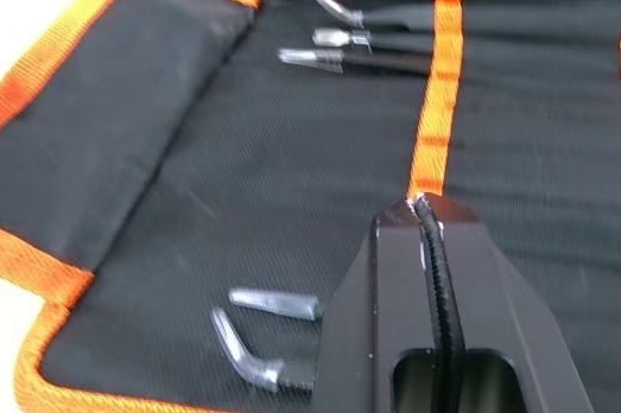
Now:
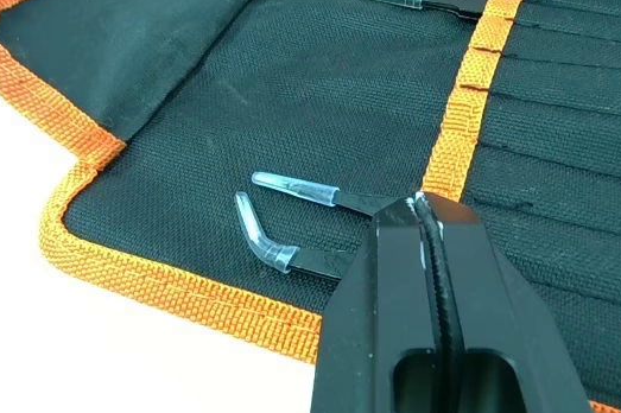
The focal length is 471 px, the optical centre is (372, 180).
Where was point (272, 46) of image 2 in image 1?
[225, 143]
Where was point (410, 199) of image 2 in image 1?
on the gripper
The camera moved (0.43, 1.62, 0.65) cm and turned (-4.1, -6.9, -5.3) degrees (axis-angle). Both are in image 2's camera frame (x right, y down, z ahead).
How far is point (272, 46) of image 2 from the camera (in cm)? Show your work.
Same point in image 1: (225, 143)
Lens distortion: small
With the camera's turn undone = (225, 143) rotated by (4.1, 6.9, 5.3) degrees = (290, 100)
Disparity in y = 100 − 46 = 54 px
Pixels from centre = 100 − 180 = -80 px
Depth = (focal length × move down − pixels from centre × move ahead) / disparity = (471 × 1.62 − (-80) × 0.65) / 54 = (763.02 − (-52)) / 54 = 815.02 / 54 = 15.1 cm
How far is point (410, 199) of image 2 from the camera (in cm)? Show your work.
Same point in image 1: it moves with the camera, so can't triangulate
Estimated depth ≈ 9.5 cm
